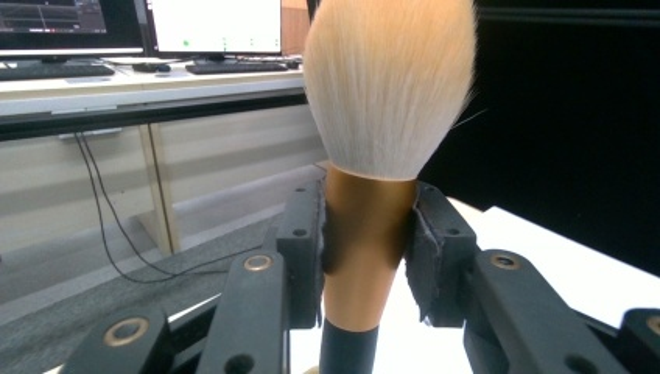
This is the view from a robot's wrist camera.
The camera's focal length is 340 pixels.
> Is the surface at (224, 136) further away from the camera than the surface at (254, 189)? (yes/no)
no
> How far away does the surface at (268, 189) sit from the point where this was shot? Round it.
2.0 metres from the camera.
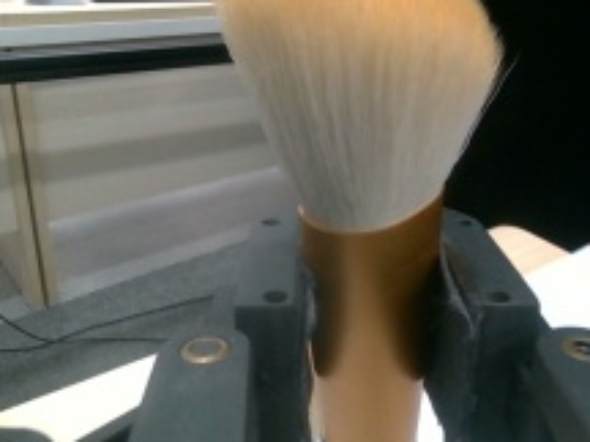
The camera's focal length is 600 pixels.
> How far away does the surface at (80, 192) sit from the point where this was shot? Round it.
1.5 metres from the camera.
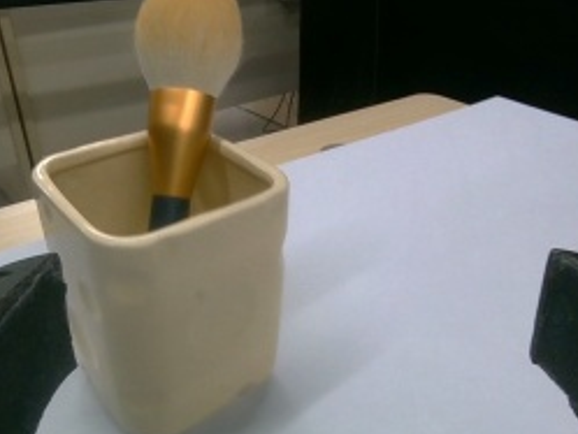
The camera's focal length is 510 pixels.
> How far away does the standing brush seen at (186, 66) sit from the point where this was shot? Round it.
0.2 metres from the camera.
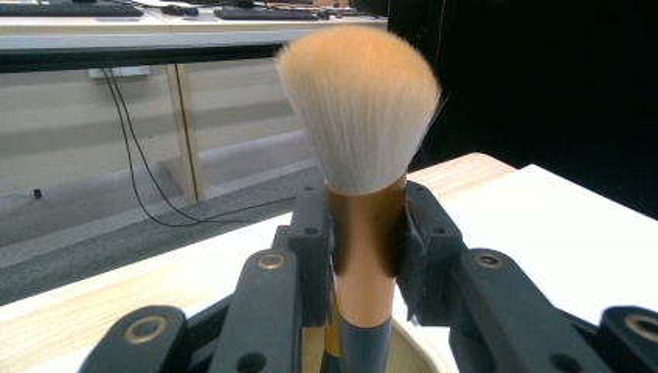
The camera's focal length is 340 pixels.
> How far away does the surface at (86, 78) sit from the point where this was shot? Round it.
1.0 metres from the camera.
